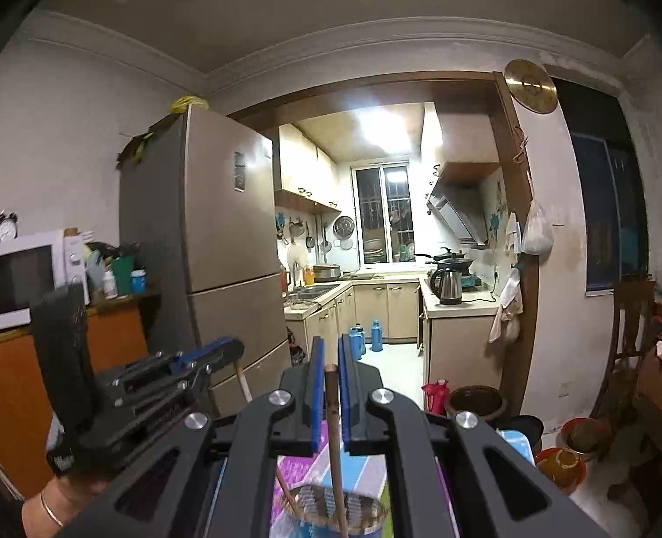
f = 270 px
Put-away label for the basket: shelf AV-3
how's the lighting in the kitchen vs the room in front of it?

The kitchen is brightly lit with a glaring ceiling light, while the room in front is dimmer.

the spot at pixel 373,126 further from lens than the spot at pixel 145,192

Yes

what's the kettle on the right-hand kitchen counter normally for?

boiling water

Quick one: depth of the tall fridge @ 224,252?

0.97 meters

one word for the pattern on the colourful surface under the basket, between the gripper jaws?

Striped

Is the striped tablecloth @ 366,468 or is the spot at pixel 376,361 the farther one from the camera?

The spot at pixel 376,361

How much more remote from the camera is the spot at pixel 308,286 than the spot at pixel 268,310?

1.76 meters

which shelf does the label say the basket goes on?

shelf AV-3

